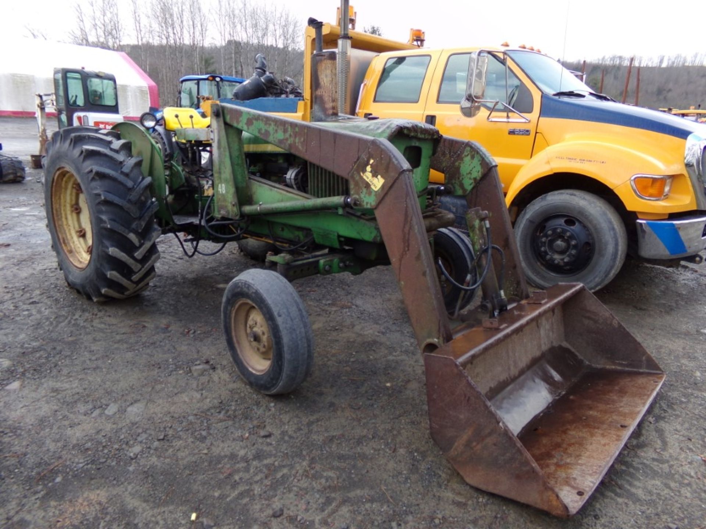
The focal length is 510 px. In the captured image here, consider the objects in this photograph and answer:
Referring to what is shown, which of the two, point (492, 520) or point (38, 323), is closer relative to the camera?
point (492, 520)

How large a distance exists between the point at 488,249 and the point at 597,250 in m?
2.06

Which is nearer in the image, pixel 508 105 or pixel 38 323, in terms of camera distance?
pixel 38 323

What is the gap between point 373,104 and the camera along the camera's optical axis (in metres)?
5.81

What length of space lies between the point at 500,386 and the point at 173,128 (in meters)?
4.00

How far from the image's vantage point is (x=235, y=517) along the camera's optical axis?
2.12 metres

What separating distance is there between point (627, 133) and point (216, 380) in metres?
3.98

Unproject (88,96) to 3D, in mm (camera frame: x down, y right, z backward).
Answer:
(-4258, -6697, -12945)

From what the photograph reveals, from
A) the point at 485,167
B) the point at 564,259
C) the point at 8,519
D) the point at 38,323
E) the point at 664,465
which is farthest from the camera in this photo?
the point at 564,259

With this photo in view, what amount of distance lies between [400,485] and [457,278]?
1896mm

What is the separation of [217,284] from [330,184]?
2045mm

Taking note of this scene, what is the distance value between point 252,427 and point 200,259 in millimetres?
3244

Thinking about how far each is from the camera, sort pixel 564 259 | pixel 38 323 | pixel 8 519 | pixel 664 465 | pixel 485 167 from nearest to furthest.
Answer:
1. pixel 8 519
2. pixel 664 465
3. pixel 485 167
4. pixel 38 323
5. pixel 564 259

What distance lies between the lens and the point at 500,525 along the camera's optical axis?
82.1 inches

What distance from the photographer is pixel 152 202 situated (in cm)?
389

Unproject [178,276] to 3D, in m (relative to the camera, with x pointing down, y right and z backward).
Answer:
(0.12, -1.72, -5.05)

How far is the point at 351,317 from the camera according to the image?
422cm

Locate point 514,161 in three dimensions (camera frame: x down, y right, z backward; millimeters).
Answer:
(-1022, 1597, -5066)

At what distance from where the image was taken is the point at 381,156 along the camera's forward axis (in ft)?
8.66

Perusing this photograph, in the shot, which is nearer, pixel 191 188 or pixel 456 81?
pixel 191 188

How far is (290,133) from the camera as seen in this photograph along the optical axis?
3115mm

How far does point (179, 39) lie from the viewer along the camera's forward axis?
34.2 meters

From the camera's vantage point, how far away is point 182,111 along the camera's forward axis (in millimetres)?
5168
